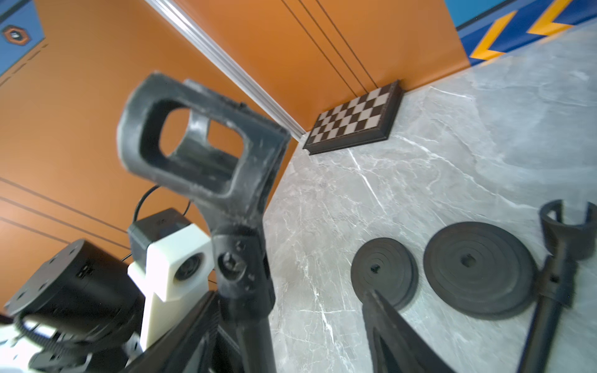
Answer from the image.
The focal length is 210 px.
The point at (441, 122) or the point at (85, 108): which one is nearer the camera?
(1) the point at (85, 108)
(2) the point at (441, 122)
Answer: (2)
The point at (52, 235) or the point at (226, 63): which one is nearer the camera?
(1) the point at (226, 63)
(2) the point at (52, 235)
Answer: (2)
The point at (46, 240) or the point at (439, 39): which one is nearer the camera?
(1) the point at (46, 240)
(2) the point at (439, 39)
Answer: (2)
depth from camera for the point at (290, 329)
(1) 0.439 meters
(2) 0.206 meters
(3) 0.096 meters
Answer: (1)
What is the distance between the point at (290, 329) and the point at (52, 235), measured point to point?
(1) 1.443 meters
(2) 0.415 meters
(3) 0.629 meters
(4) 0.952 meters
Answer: (3)
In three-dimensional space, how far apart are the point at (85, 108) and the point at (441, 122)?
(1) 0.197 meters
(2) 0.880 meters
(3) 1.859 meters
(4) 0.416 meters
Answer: (2)
